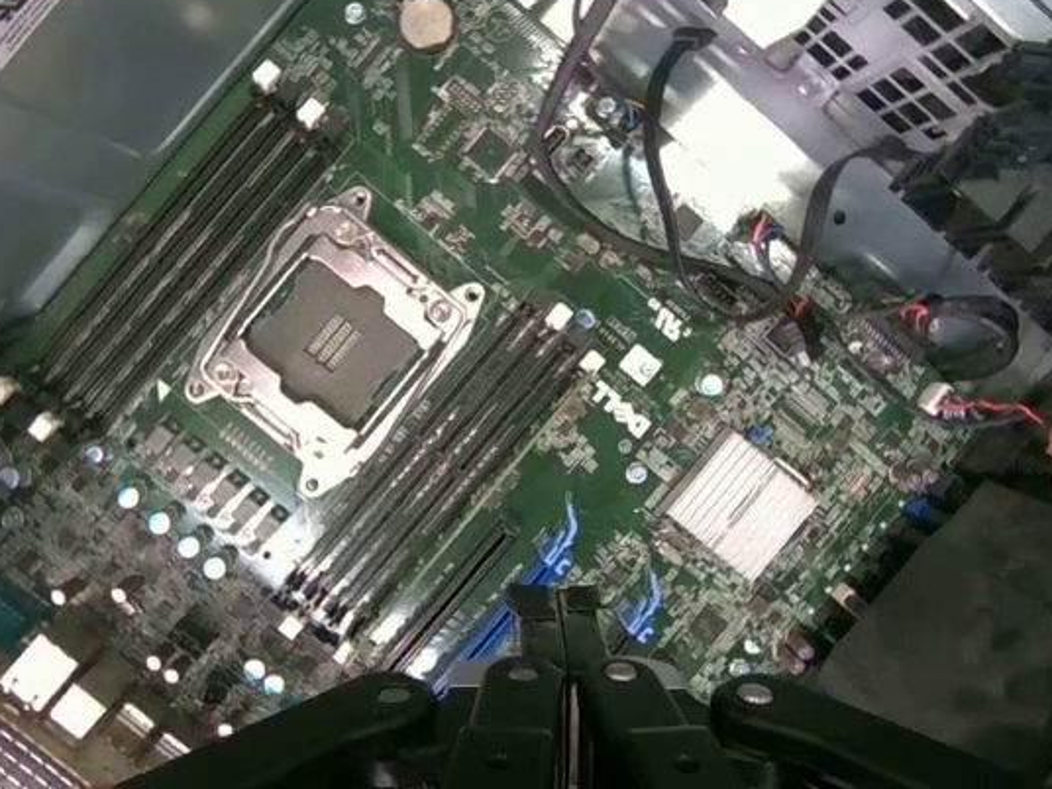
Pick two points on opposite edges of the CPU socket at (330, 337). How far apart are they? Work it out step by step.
Physical size ≈ 8.3 cm
Edges: (259, 424), (400, 253)
Size in the image = √((400 - 259)² + (424 - 253)²) = 222 px
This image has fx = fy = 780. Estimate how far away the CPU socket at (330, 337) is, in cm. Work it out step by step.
Distance = focal length · physical size / size in the image = 780 · 8.3 / 222 = 29.2 cm
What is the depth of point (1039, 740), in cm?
19.7
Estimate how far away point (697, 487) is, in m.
0.29
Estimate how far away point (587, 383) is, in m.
0.29
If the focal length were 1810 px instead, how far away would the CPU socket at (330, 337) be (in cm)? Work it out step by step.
Distance = focal length · physical size / size in the image = 1810 · 8.3 / 222 = 67.7 cm
